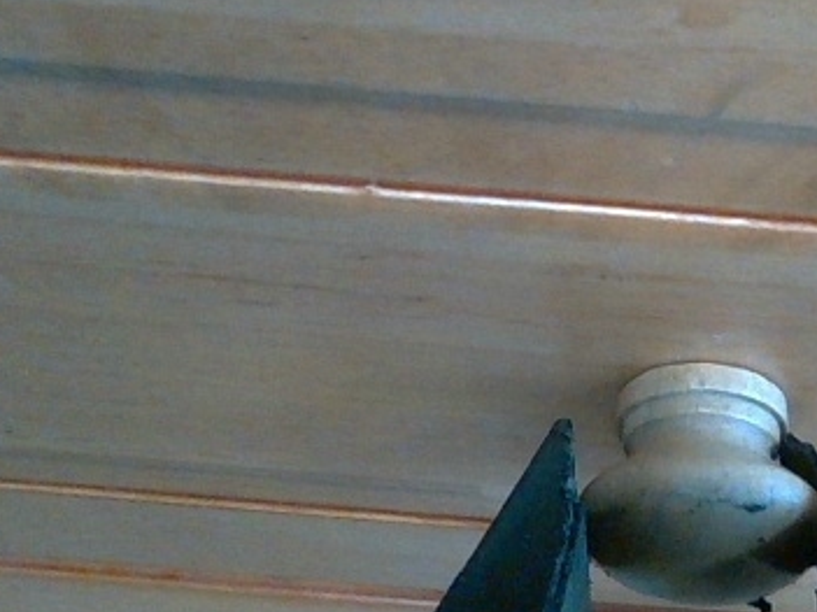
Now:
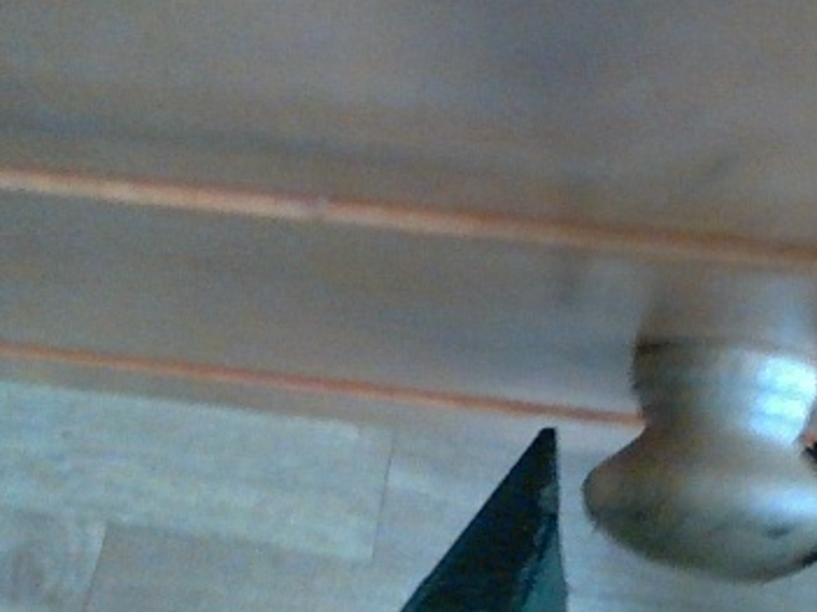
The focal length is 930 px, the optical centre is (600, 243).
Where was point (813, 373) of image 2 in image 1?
moved
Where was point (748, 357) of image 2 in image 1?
moved
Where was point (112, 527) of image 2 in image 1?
out of view
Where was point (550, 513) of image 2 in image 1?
on the gripper
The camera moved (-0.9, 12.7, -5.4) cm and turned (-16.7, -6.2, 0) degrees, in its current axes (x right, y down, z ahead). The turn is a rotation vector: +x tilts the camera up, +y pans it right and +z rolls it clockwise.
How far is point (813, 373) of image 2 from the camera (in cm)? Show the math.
Same point in image 1: it moved, so can't triangulate
Estimated depth ≈ 8.6 cm
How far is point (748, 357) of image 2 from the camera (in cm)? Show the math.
Same point in image 1: it moved, so can't triangulate
Estimated depth ≈ 8.1 cm
